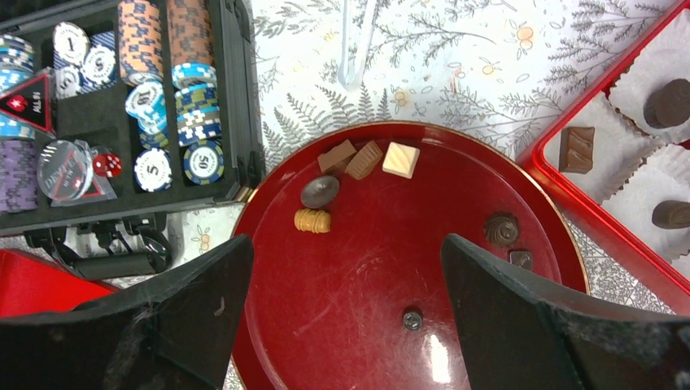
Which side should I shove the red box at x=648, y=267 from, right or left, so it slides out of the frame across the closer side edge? left
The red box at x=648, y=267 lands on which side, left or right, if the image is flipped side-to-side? left
